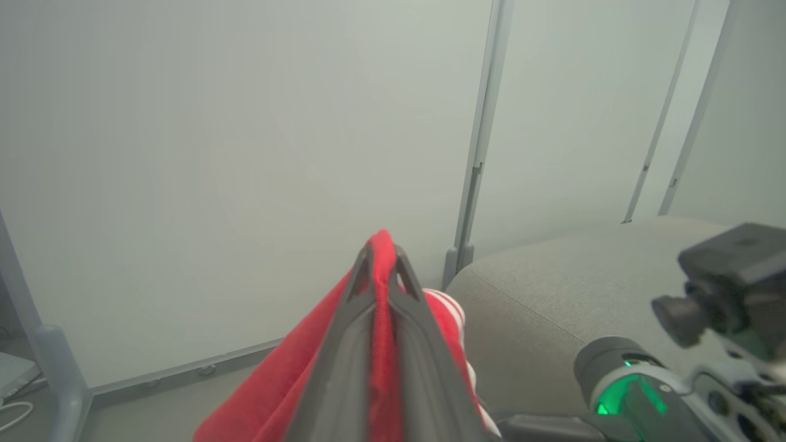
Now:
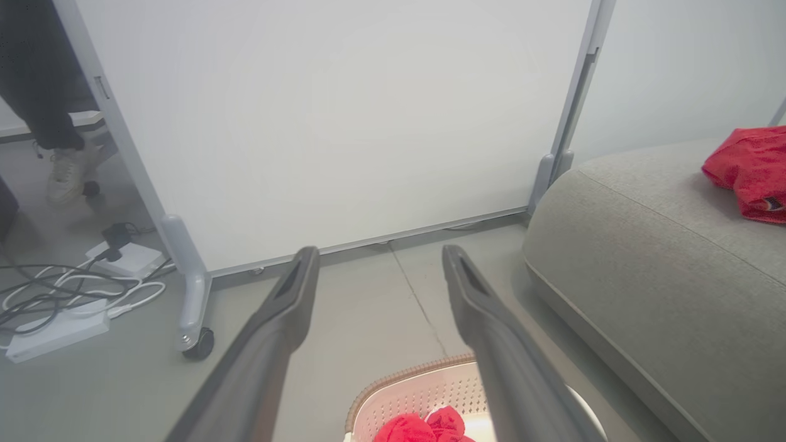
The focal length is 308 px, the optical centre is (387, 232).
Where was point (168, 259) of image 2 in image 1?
[39, 373]
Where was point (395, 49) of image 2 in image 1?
[307, 163]
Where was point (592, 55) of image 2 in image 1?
[477, 168]
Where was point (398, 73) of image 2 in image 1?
[311, 183]
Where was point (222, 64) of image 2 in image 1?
[127, 173]
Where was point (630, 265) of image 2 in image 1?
[518, 359]
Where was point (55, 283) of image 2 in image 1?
out of view
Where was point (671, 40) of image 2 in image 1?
[538, 156]
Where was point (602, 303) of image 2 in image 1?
[503, 397]
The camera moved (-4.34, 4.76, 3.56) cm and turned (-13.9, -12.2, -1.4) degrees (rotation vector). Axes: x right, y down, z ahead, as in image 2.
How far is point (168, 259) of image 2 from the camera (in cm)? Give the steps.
Same point in image 1: (39, 373)
Lens distortion: too large to triangulate
Estimated depth ≈ 89.0 cm
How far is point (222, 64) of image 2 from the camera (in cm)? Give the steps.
Same point in image 1: (127, 173)
Lens distortion: too large to triangulate
Estimated depth ≈ 50.7 cm
